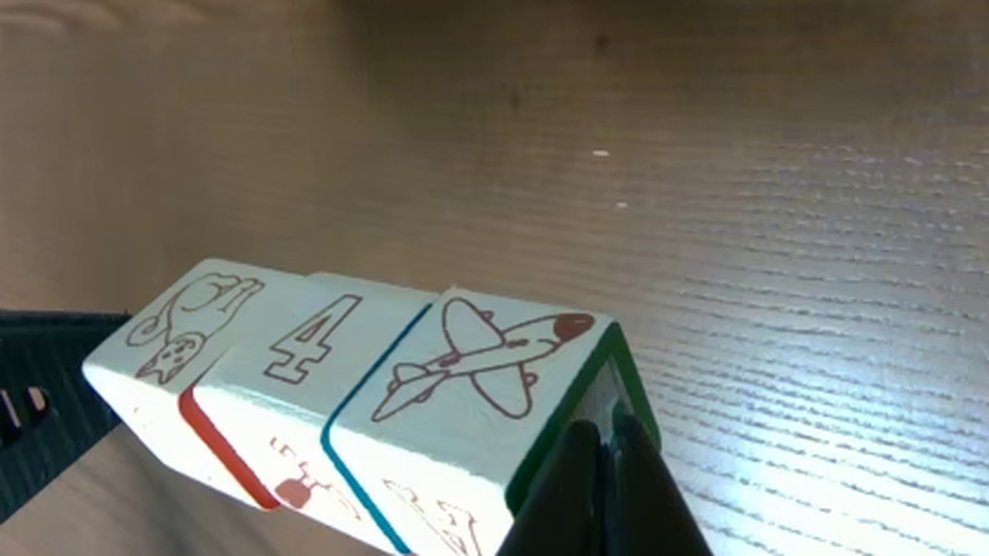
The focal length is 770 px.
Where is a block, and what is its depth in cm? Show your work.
Position in the image: (505, 368)
Edges: (374, 503), (610, 320)
Size in pixels = sqrt((610 - 374)^2 + (503 - 320)^2) = 299 px
True size ≈ 4.0 cm
Depth = focal length * true size / size in pixels = 770 * 4.0 / 299 = 10.3 cm
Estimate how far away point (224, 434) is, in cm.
11.5
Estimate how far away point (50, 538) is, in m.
0.468
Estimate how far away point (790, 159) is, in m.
0.209
